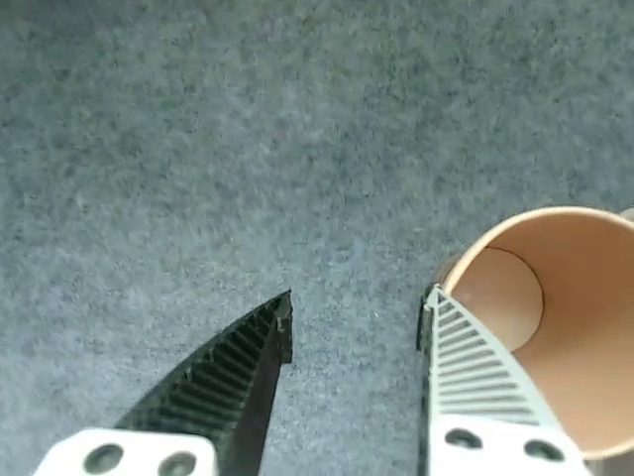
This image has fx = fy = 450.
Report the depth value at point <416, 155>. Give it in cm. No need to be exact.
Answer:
Approximately 22 centimetres.
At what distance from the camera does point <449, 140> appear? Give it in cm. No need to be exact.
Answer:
Approximately 22 centimetres.
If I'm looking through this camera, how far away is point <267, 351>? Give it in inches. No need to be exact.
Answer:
Approximately 4 inches.
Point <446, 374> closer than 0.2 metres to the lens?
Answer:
Yes.
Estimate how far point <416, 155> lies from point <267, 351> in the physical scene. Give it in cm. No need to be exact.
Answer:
Approximately 14 centimetres.
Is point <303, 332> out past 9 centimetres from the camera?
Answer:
Yes.
